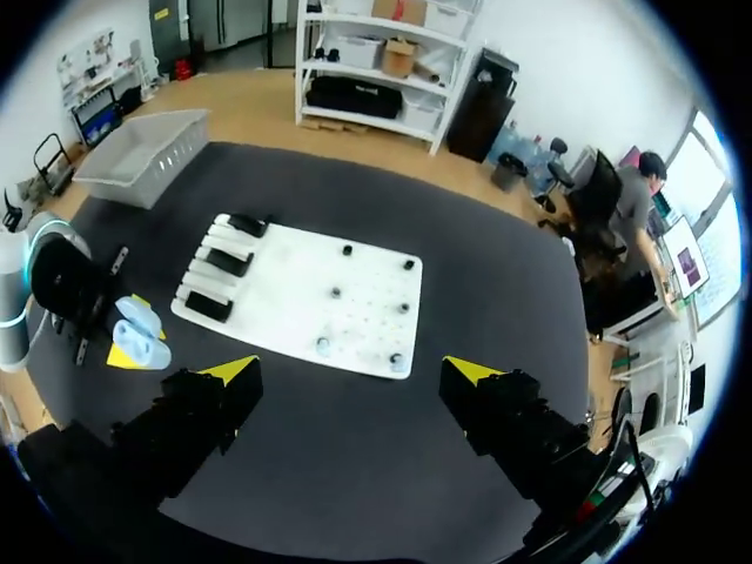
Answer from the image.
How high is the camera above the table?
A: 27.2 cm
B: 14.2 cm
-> A: 27.2 cm
